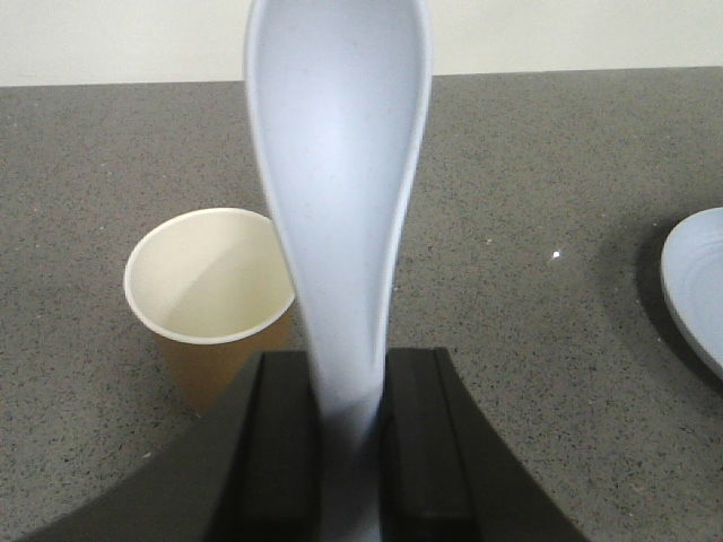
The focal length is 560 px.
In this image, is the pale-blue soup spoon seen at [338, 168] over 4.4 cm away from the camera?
yes
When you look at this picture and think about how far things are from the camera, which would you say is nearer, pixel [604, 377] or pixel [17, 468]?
pixel [17, 468]
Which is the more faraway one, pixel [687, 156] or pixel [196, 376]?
pixel [687, 156]
